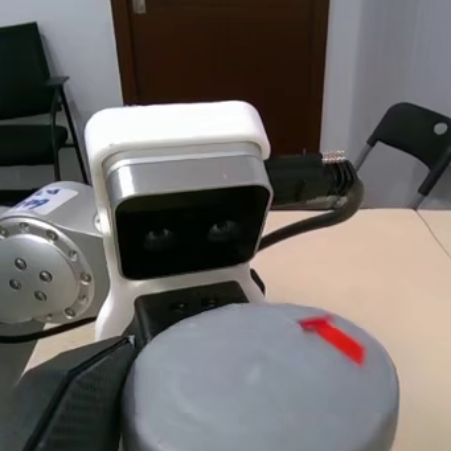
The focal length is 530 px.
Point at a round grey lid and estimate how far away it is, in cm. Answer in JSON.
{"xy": [254, 419], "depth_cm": 7.9}
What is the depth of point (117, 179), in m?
0.124
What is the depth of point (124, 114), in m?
0.127
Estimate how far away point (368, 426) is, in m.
0.080
